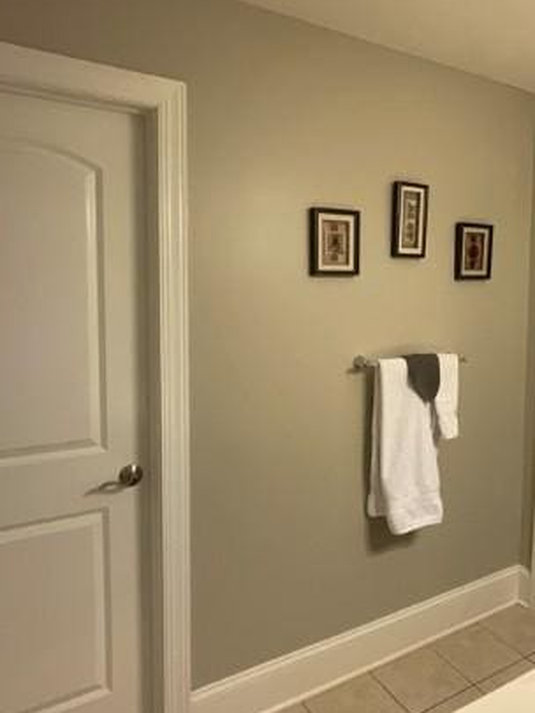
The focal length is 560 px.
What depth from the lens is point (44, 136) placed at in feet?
5.20

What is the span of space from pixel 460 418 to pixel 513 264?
0.71m

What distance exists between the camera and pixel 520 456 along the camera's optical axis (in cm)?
246

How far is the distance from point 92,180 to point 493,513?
2075mm

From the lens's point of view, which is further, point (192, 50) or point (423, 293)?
point (423, 293)

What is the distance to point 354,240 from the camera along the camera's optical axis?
1.91m

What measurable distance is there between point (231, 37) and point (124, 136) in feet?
1.44

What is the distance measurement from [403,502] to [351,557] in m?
0.29

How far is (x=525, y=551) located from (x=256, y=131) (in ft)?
7.09

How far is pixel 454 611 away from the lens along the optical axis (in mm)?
2386

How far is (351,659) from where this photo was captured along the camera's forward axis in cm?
217

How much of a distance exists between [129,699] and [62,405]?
0.98 metres

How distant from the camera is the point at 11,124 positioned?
61.0 inches

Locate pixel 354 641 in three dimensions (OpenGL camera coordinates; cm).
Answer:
(35, -107, -217)

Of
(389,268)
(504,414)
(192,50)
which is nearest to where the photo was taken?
(192,50)

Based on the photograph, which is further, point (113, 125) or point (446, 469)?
point (446, 469)

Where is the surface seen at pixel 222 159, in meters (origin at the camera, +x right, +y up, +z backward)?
(-0.12, 0.60, -1.70)

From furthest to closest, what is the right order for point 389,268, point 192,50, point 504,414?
point 504,414 > point 389,268 > point 192,50

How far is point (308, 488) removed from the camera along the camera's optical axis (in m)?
1.99

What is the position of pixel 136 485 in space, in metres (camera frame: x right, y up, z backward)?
(-0.38, -0.38, -1.82)

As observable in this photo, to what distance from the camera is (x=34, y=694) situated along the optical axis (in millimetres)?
1798

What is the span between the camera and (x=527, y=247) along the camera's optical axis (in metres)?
2.33
